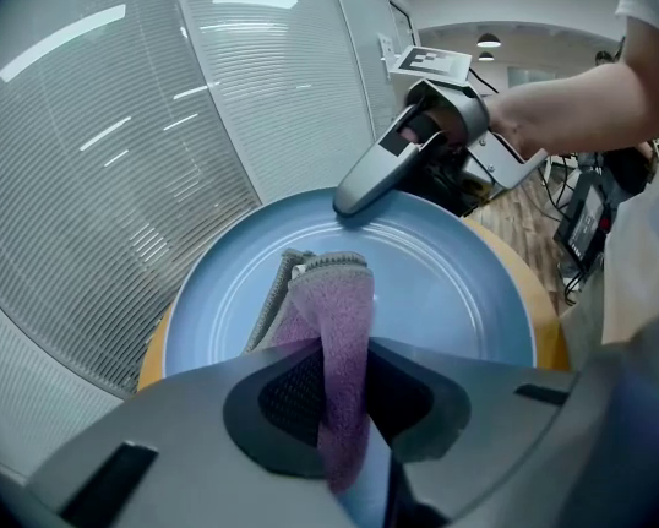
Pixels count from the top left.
> Locate the cloth and estimate the distance from the camera (centimeters).
332,341, 7.6 centimeters
> Quick one: the spot at 206,185 nearer the lens than the spot at 370,99? True or false?
True
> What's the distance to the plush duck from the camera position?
No plush duck in this image
> How far from the spot at 403,245 is the spot at 511,230?
178.7 centimeters
